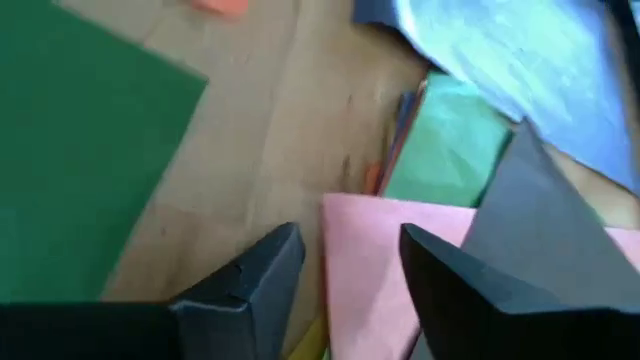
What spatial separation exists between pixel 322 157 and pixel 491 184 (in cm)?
9.8

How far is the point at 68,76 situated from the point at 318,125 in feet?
0.228

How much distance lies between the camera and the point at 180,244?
0.270 feet

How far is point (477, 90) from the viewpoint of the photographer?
16.2 centimetres

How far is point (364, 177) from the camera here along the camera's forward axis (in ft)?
0.383

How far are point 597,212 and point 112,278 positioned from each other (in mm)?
259

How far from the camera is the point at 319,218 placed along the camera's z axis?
103 mm

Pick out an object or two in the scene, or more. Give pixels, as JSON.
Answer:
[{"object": "pink sheet", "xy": [385, 265]}]

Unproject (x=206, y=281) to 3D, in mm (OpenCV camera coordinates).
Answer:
(-23, 20, 65)

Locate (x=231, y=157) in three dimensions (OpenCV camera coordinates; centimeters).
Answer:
(-2.5, -0.7, 9.3)

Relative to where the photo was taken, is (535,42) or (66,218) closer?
(66,218)

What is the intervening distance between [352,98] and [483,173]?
3.22 inches

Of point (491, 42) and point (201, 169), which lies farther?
point (491, 42)

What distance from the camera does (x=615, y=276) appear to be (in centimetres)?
19.0

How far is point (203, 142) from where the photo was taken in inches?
3.54

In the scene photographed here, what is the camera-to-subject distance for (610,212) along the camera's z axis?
21.5 centimetres

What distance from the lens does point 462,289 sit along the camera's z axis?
0.226 ft

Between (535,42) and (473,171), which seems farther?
(535,42)
